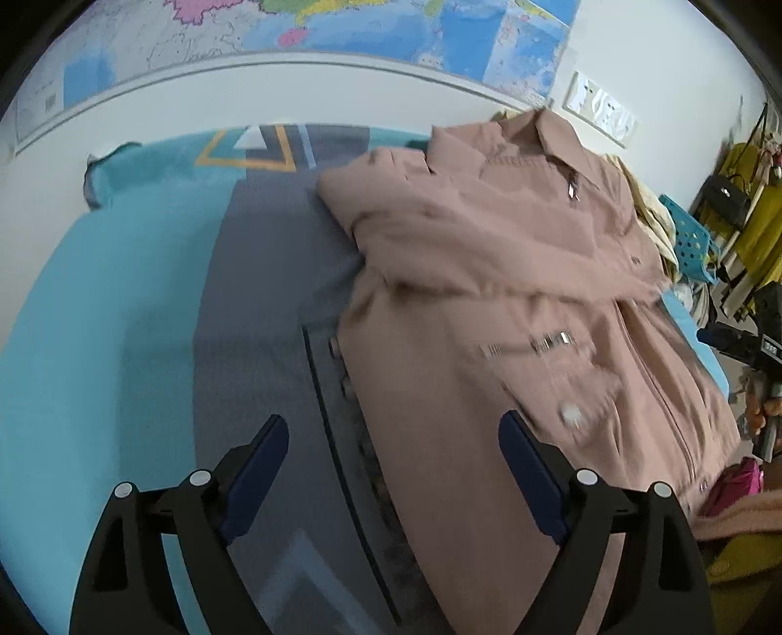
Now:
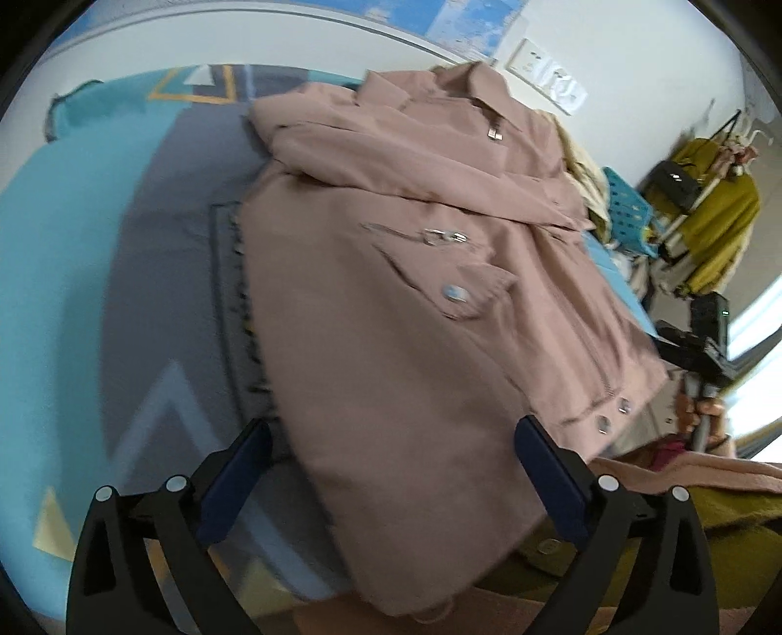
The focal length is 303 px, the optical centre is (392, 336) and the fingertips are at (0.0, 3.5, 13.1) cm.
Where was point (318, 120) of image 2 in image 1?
[405, 207]
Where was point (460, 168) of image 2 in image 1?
[557, 253]
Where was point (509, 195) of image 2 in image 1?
[603, 276]
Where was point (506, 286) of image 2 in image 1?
[614, 396]
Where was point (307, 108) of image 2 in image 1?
[387, 190]
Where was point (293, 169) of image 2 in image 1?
[392, 278]
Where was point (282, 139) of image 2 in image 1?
[370, 235]
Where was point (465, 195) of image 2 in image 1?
[565, 286]
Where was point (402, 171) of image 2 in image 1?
[505, 268]
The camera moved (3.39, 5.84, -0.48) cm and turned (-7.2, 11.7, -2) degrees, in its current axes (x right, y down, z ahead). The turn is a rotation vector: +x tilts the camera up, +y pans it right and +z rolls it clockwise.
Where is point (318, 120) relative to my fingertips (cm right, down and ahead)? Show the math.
Same point in image 1: (405, 207)
Lens distortion: too large to triangulate
Depth: about 20.4 cm
Right of the camera: about -6.3 cm
Down from the camera: about -18.4 cm
Offset = (right, down, depth) - fingertips = (-6.3, -18.4, 20.4) - (0.0, 3.5, 13.1) = (-6.3, -21.9, 7.3) cm
Between the fingers? no
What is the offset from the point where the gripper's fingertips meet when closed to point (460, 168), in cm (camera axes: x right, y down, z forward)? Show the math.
Same point in image 1: (557, 253)
Lens distortion: too large to triangulate
Depth: about 24.5 cm
Right of the camera: about 6.3 cm
Down from the camera: about -15.6 cm
Offset = (right, down, depth) - fingertips = (6.3, -15.6, 24.5) - (0.0, 3.5, 13.1) = (6.3, -19.1, 11.4) cm
Between the fingers? no
